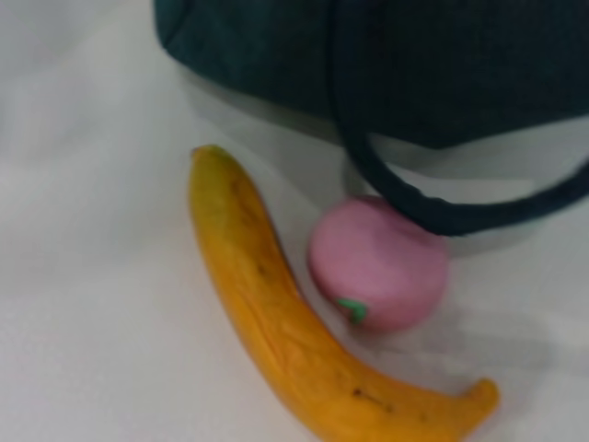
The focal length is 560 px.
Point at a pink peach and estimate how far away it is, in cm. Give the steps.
Location: (376, 262)
Edges: (316, 228), (435, 304)
Size in pixels = sqrt((435 - 316)^2 + (304 - 228)^2) = 141 px
Physical size: about 7.5 cm
Distance from the camera = focal length * physical size / size in pixels = 560 * 7.5 / 141 = 29.8 cm
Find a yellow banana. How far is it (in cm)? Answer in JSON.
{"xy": [268, 322], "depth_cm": 28.2}
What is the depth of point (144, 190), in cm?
31.9
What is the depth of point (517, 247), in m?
0.334
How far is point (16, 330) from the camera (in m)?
0.288
